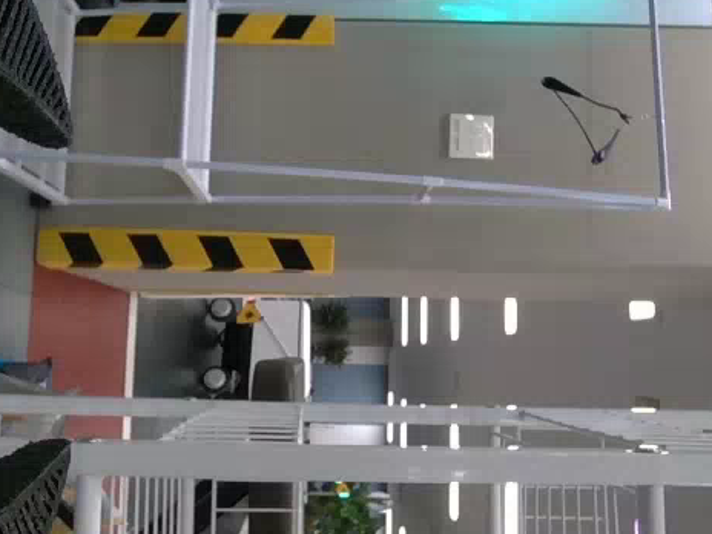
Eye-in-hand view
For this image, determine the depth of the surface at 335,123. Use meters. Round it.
Approximately 1.64 m.
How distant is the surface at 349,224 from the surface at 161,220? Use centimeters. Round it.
About 50 cm, straight-line.
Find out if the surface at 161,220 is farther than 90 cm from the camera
Yep.
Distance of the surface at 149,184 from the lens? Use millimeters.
Its depth is about 1595 mm.
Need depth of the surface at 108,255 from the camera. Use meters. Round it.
About 1.56 m from the camera.
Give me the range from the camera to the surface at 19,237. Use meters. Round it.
Somewhere near 1.48 m.
